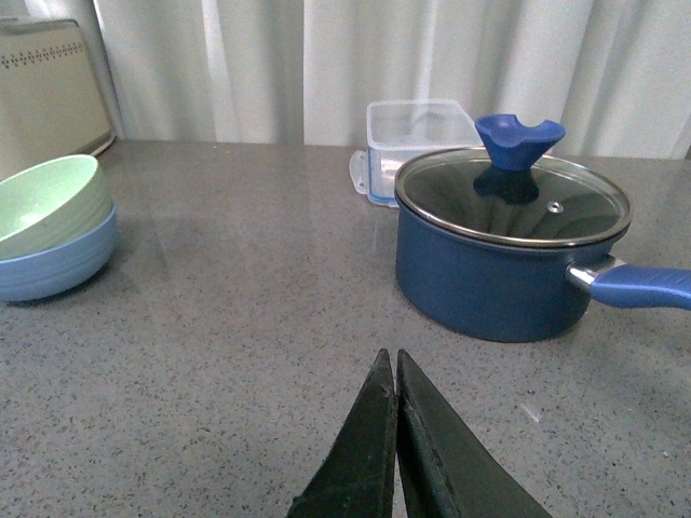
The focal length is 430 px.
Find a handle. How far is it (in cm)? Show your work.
Position in the image: (514, 146)
Edges: (484, 142), (555, 142)
Apparent span = 555 - 484 = 71 px
True span ≈ 4.5 cm
Depth = focal length × true span / apparent span = 430 × 4.5 / 71 = 27.3 cm
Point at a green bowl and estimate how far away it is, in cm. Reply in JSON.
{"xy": [56, 189], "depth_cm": 39.0}
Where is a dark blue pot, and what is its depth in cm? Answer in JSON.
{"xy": [490, 291], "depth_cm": 28.1}
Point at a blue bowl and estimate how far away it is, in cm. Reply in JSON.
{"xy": [37, 275], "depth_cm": 31.1}
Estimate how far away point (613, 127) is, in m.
0.643
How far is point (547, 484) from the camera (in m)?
0.219
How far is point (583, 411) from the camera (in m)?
0.257
